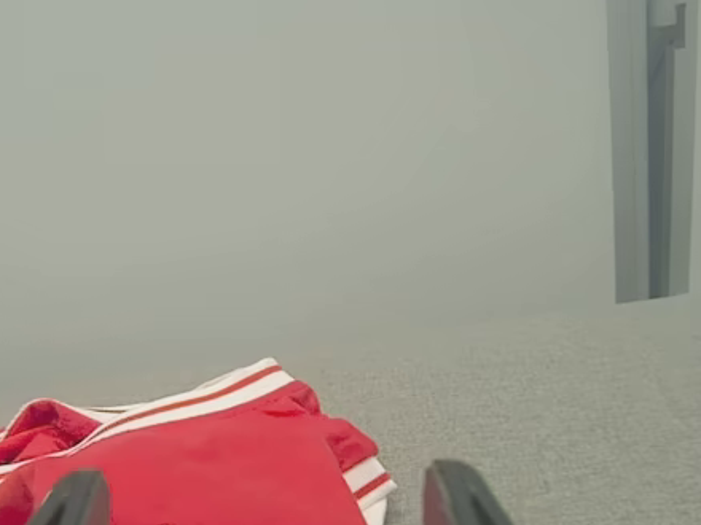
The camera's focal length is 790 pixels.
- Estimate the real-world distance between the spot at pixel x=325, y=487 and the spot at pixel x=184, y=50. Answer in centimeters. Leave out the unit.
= 59.7
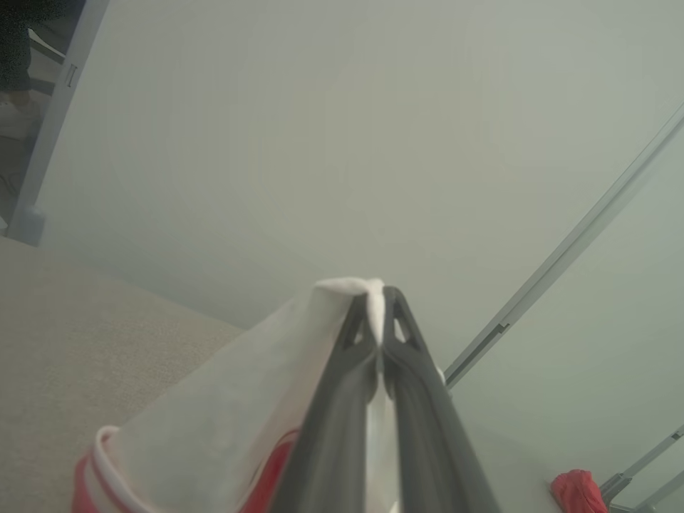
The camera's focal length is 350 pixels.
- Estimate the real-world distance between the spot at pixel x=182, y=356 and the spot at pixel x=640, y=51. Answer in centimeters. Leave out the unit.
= 91.1
